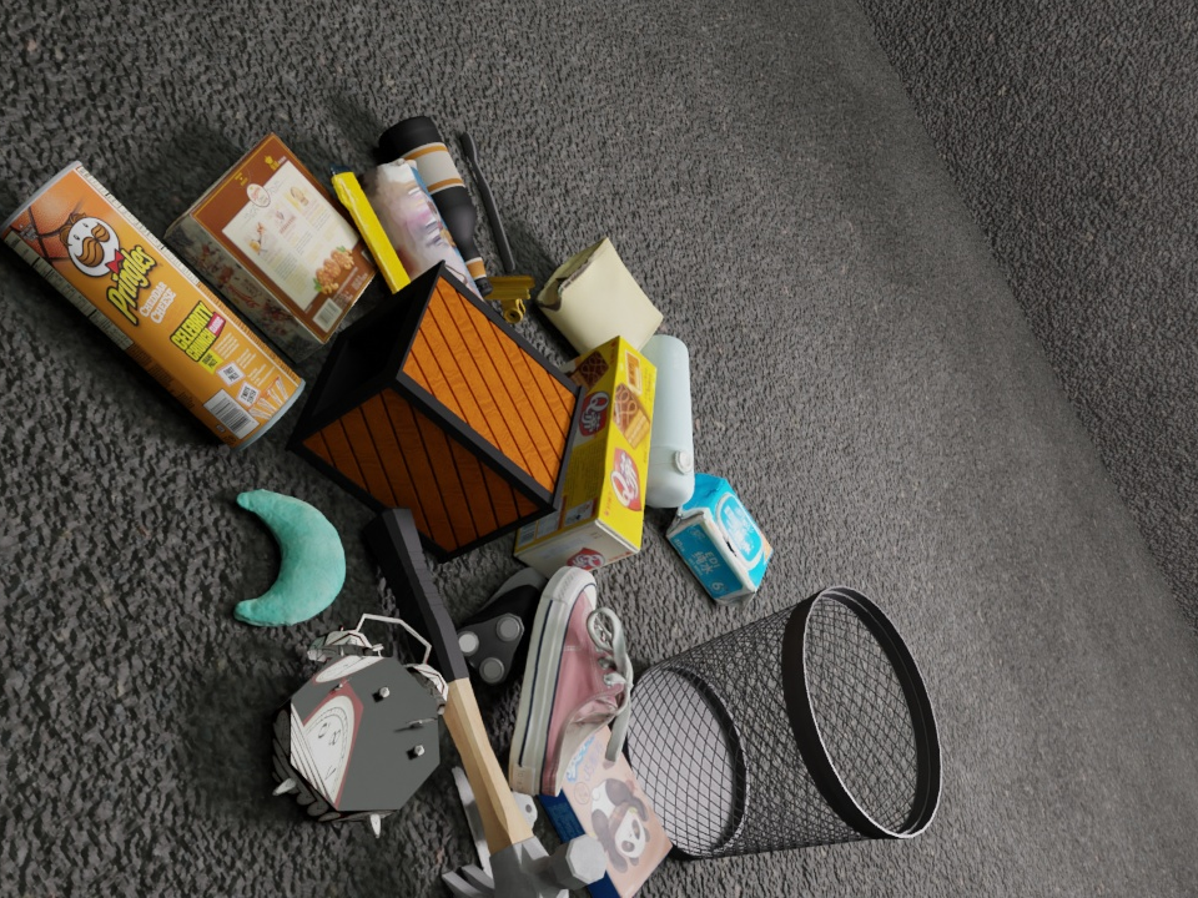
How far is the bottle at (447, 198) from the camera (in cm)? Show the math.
Edges: (379, 139), (492, 289)
Real size across the line of sight ≈ 18.4 cm
Size in pixels = sqrt((492 - 379)^2 + (289 - 139)^2) = 188 px
Focal length ≈ 1150 px
Depth = focal length * real size / size in pixels = 1150 * 18.4 / 188 = 112.6 cm
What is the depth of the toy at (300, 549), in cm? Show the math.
Edges: (277, 492), (277, 626)
Real size across the line of sight ≈ 10.0 cm
Size in pixels = 626 - 492 = 134 px
Depth = focal length * real size / size in pixels = 1150 * 10.0 / 134 = 85.8 cm
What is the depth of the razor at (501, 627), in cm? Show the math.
Edges: (539, 572), (472, 673)
Real size across the line of sight ≈ 10.4 cm
Size in pixels = sqrt((539 - 472)^2 + (673 - 572)^2) = 121 px
Depth = focal length * real size / size in pixels = 1150 * 10.4 / 121 = 98.8 cm
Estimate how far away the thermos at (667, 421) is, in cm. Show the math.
Edges: (667, 335), (670, 508)
Real size across the line of sight ≈ 19.2 cm
Size in pixels = sqrt((670 - 667)^2 + (508 - 335)^2) = 173 px
Depth = focal length * real size / size in pixels = 1150 * 19.2 / 173 = 127.6 cm
